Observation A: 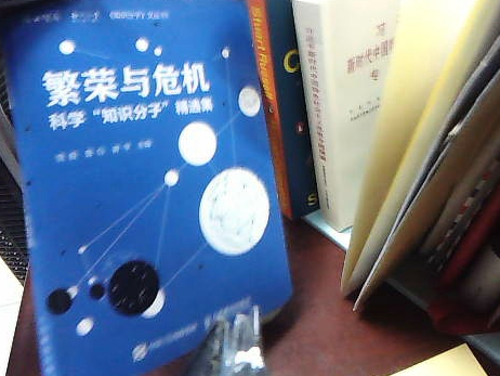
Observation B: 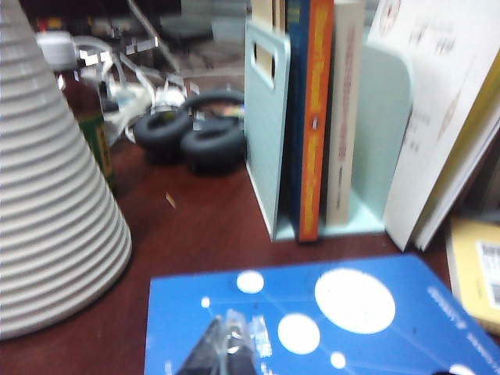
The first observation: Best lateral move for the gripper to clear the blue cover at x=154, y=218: right.
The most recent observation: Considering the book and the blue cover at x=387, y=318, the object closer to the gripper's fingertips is the blue cover.
